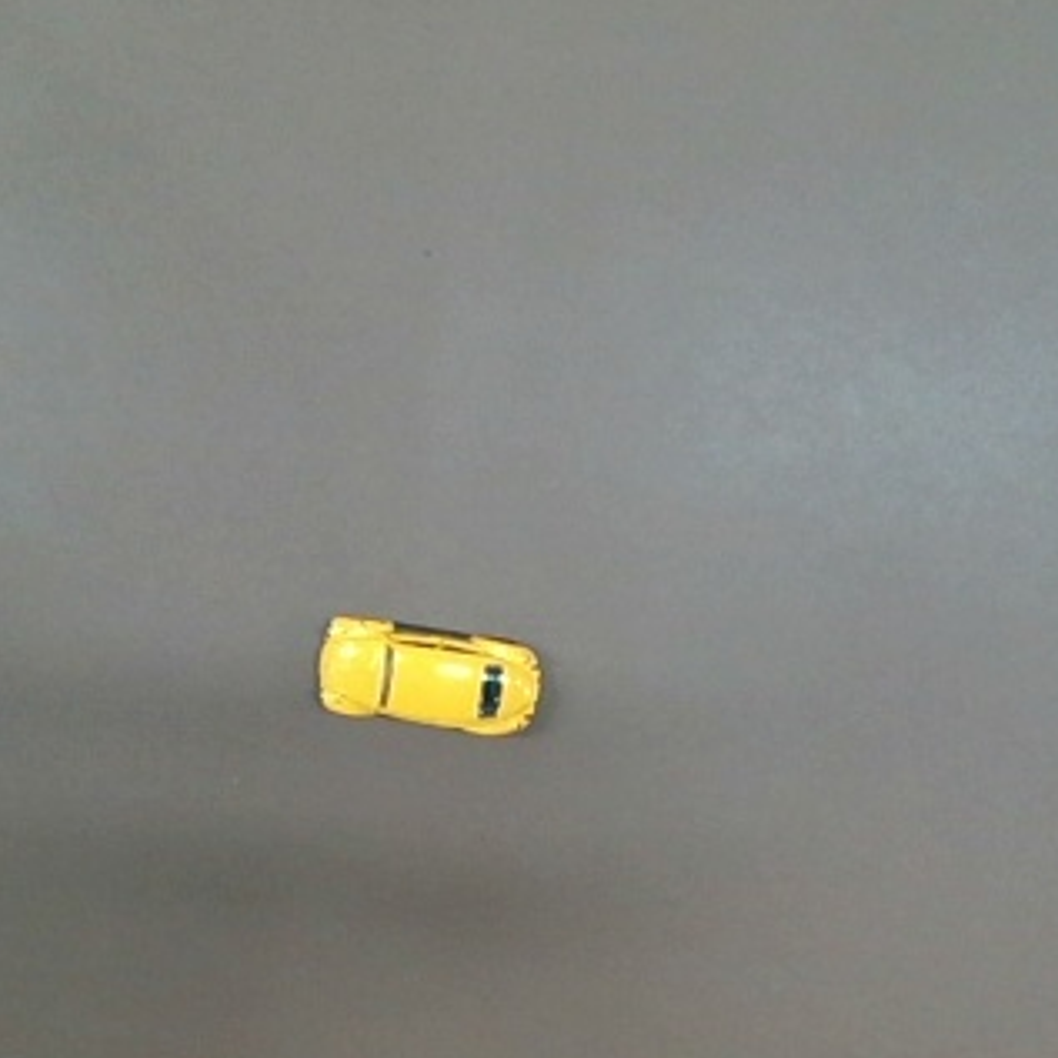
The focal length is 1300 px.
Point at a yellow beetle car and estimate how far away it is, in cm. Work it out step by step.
Position in the image: (382, 665)
Endpoints: (318, 660), (539, 693)
Apparent span = √((539 − 318)² + (693 − 660)²) = 223 px
Real span ≈ 10.5 cm
Depth = focal length × real span ÷ apparent span = 1300 × 10.5 ÷ 223 = 61.2 cm
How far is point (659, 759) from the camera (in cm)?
64.9
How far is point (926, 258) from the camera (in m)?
0.606
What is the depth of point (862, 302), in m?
0.610
